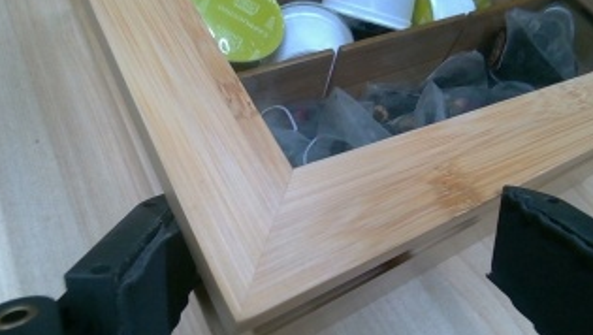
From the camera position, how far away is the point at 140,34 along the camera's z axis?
0.099 meters

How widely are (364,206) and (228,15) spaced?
111mm

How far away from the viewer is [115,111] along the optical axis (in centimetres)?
21.4

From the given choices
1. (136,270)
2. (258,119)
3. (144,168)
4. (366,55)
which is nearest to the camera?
(136,270)

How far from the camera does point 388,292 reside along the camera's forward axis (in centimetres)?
18.1

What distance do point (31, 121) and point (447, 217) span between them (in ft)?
0.667

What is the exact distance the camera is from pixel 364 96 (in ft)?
0.589

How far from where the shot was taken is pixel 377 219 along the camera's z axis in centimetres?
8.4

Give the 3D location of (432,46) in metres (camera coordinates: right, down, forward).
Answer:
(0.060, -0.054, 0.181)

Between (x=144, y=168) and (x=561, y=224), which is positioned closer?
(x=561, y=224)

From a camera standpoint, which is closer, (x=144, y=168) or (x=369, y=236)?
(x=369, y=236)

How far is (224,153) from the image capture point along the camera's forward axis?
86 mm

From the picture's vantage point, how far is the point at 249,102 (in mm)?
94

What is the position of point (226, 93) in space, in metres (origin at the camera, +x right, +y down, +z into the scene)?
(-0.016, -0.017, 0.094)

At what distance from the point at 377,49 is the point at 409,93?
0.116 feet

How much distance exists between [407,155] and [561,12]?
149 mm

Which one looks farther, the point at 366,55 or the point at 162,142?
the point at 366,55

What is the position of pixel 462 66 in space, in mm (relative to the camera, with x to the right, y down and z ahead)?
(79, -48, 194)

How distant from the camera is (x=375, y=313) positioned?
0.177 meters

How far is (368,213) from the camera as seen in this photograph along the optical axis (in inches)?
3.31

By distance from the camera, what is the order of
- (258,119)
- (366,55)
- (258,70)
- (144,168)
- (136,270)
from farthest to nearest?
(144,168) > (366,55) > (258,70) > (258,119) > (136,270)

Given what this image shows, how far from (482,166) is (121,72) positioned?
0.281ft

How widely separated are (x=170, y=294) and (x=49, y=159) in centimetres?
15.1
